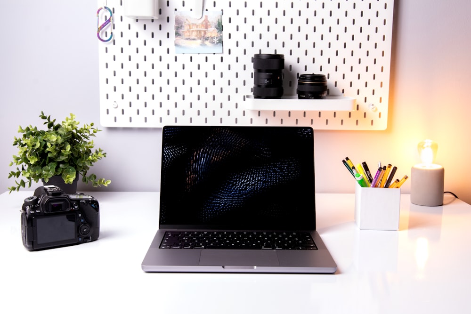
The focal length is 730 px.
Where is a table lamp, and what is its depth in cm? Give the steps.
Location: (427, 177)
Edge pixels: (427, 139), (427, 205)
Span in the image = 205 - 139 = 66 px
Physical span ~ 14.8 cm
Distance from the camera = focal length * physical span / span in the image = 730 * 14.8 / 66 = 163.7 cm
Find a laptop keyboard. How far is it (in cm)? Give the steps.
Location: (237, 239)
Edge pixels: (162, 241), (313, 241)
Span in the image = 313 - 162 = 151 px
Physical span ~ 28.6 cm
Distance from the camera = focal length * physical span / span in the image = 730 * 28.6 / 151 = 138.3 cm
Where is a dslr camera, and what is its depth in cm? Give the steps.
Location: (59, 219)
Edge pixels: (21, 222), (99, 215)
Span in the image = sqrt((99 - 21)**2 + (222 - 215)**2) = 78 px
Physical span ~ 14.5 cm
Distance from the camera = focal length * physical span / span in the image = 730 * 14.5 / 78 = 135.7 cm
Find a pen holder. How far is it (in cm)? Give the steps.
Location: (377, 208)
Edge pixels: (354, 200), (398, 215)
Span in the image = sqrt((398 - 354)**2 + (215 - 200)**2) = 46 px
Physical span ~ 9.3 cm
Distance from the camera = focal length * physical span / span in the image = 730 * 9.3 / 46 = 147.6 cm
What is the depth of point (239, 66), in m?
1.663
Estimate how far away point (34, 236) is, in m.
1.334
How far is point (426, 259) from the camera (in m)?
1.333
